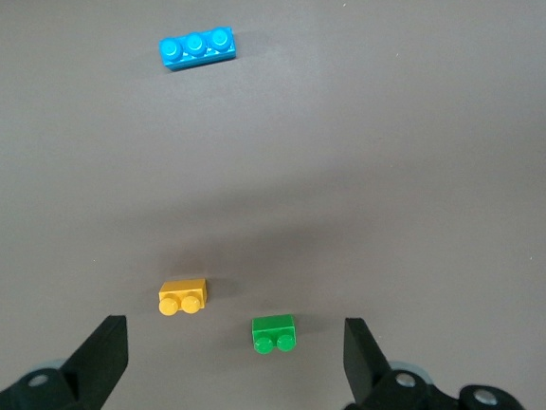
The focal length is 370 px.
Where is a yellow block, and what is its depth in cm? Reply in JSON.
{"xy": [178, 295], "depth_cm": 52.0}
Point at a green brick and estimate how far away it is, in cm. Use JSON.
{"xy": [275, 329], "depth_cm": 54.3}
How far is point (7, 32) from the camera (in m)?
0.491
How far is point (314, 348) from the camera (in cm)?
59.1
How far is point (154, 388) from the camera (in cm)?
59.4
